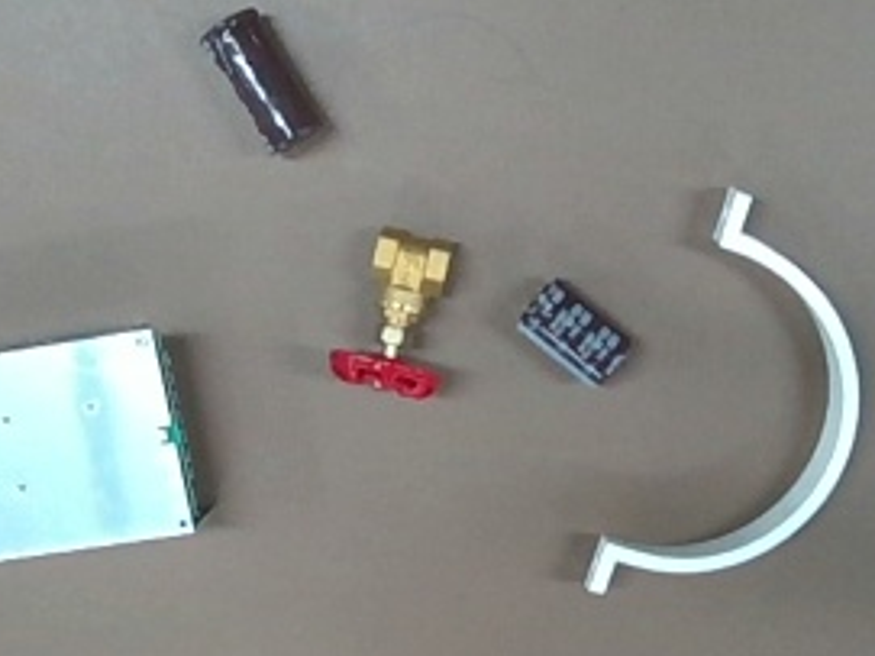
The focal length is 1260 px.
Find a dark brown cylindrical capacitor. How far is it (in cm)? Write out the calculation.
Position in the image: (243, 43)
Endpoints: (226, 18), (305, 144)
Size in pixels = √((305 − 226)² + (144 − 18)²) = 149 px
Real size ≈ 6.5 cm
Depth = focal length × real size ÷ size in pixels = 1260 × 6.5 ÷ 149 = 55.0 cm
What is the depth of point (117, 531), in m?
0.590
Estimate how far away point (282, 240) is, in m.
0.595
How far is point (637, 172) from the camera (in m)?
0.578
